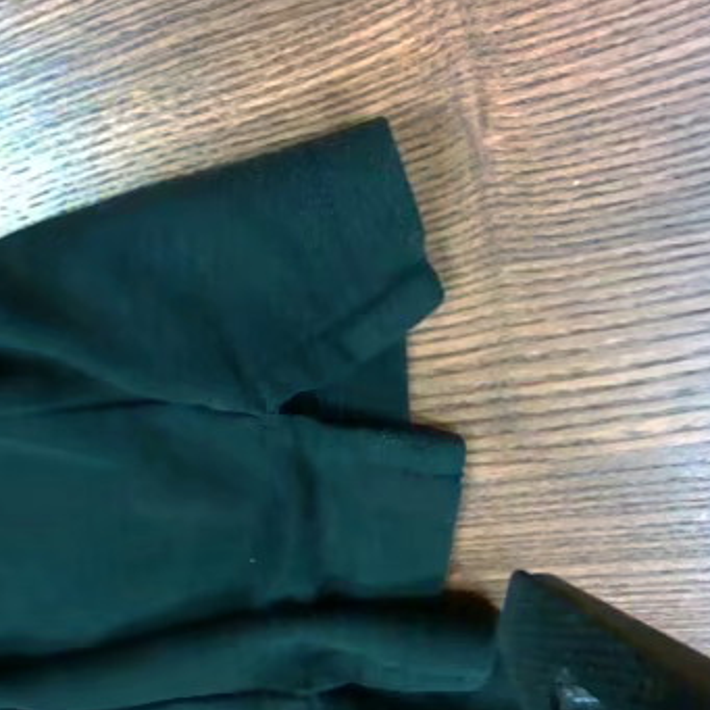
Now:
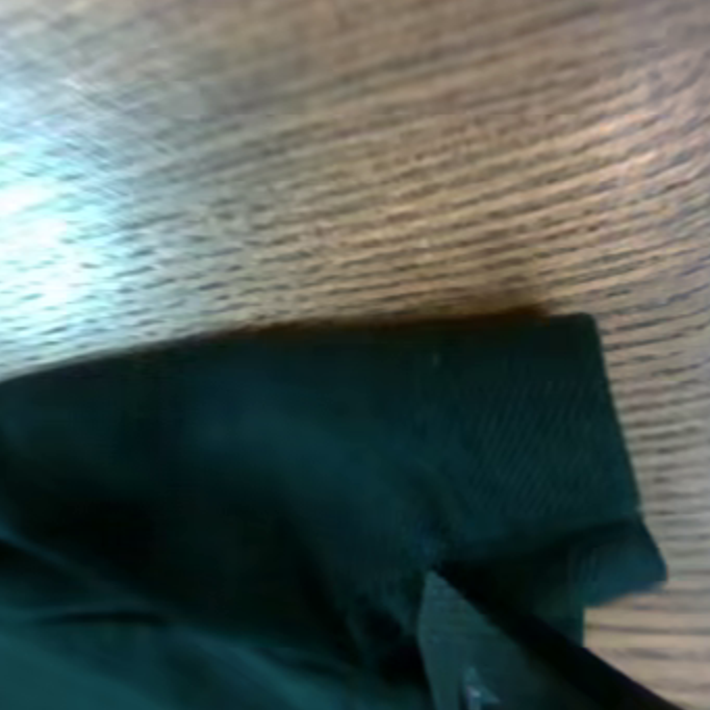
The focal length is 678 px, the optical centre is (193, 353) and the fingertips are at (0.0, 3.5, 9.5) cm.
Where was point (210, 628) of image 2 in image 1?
[164, 402]
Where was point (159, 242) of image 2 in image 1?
[114, 120]
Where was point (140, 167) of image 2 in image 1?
[99, 67]
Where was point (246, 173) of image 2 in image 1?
[172, 67]
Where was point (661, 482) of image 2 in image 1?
[439, 249]
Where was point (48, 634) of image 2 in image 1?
[43, 424]
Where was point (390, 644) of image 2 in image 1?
[287, 395]
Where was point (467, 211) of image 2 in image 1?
[313, 81]
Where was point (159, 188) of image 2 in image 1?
[113, 81]
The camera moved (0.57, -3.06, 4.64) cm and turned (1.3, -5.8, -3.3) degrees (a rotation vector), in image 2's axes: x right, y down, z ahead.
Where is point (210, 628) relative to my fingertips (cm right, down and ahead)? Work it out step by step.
Match in image 1: (164, 402)
Lens distortion: small
Without the rotation = (164, 402) rotated by (-1.3, 5.8, 3.3) degrees = (229, 418)
Parallax in y = 418 − 628 = -210 px
Pixels from centre = 418 − 353 = 65 px
Depth = (focal length × move down − pixels from centre × move ahead) / parallax = (678 × (-3.06) − 65 × 4.64) / (-210) = (-2074.68 − 301.6) / (-210) = -2376.28 / (-210) = 11.3 cm
Right of the camera = (x − centre x) × depth / focal length = (210 − 193) × 11.3 / 678 = 0.3 cm
Down from the camera = (y − centre y) × depth / focal length = (628 − 353) × 11.3 / 678 = 4.6 cm
From the fingertips = (right, down, depth) − fingertips = (0.3, 4.6, 11.3) − (0.0, 3.5, 9.5) = (0.3, 1.1, 1.8) cm
Between the fingers? maybe
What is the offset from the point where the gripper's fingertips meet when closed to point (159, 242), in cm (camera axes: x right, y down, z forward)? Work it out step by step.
Match in image 1: (114, 120)
Lens distortion: small
Without the rotation = (114, 120) rotated by (-1.3, 5.8, 3.3) degrees = (196, 136)
Parallax in y = 136 − 242 = -106 px
Pixels from centre = 136 − 353 = -217 px
Depth = (focal length × move down − pixels from centre × move ahead) / parallax = (678 × (-3.06) − (-217) × 4.64) / (-106) = (-2074.68 − (-1006.88)) / (-106) = -1067.8 / (-106) = 10.1 cm
Right of the camera = (x − centre x) × depth / focal length = (159 − 193) × 10.1 / 678 = -0.5 cm
Down from the camera = (y − centre y) × depth / focal length = (242 − 353) × 10.1 / 678 = -1.7 cm
From the fingertips = (right, down, depth) − fingertips = (-0.5, -1.7, 10.1) − (0.0, 3.5, 9.5) = (-0.5, -5.2, 0.6) cm
Between the fingers? no
